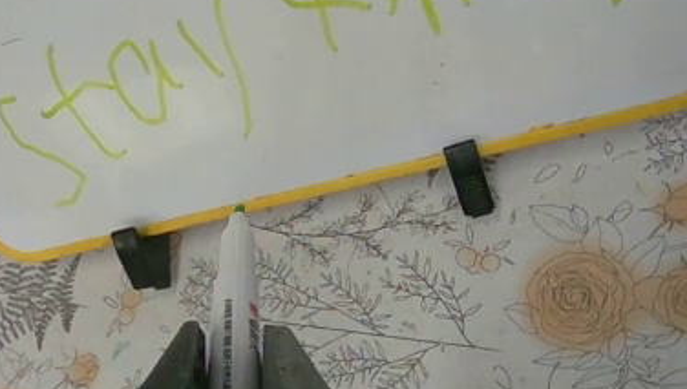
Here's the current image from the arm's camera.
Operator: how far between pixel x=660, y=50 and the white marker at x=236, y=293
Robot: 8.7 inches.
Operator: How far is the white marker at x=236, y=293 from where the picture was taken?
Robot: 5.6 inches.
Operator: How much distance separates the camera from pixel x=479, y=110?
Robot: 12.8 inches.
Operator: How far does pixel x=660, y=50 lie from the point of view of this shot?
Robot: 12.0 inches.
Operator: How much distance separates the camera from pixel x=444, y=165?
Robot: 13.3 inches.
